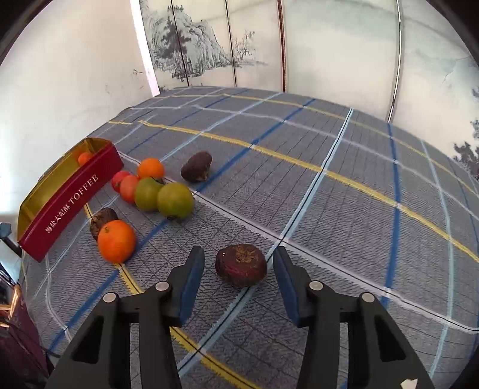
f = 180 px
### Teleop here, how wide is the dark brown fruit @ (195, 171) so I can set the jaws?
2.7 cm

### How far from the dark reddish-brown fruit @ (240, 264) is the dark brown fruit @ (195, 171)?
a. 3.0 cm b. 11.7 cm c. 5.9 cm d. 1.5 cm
b

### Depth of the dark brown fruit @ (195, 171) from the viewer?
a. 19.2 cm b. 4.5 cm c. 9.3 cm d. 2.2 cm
a

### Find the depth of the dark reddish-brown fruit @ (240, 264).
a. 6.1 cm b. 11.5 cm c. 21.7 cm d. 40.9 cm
b

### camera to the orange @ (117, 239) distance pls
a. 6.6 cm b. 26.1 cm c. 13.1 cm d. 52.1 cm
c

